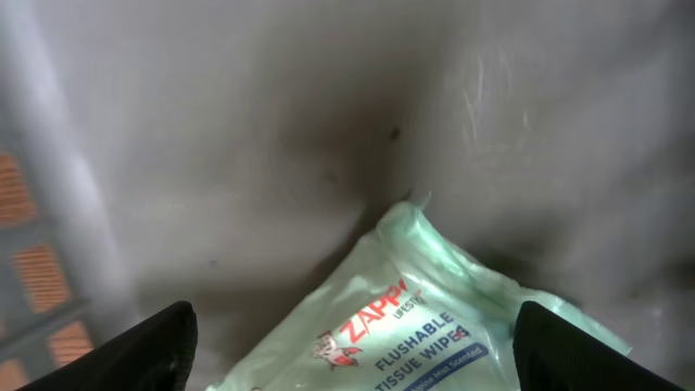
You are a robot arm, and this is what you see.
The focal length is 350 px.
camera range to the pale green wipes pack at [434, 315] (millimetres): 102
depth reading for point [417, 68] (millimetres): 107
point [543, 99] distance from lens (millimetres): 101
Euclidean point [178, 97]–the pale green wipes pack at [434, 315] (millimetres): 118
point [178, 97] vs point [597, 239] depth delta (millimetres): 23
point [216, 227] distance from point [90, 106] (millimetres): 72
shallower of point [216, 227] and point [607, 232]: point [607, 232]
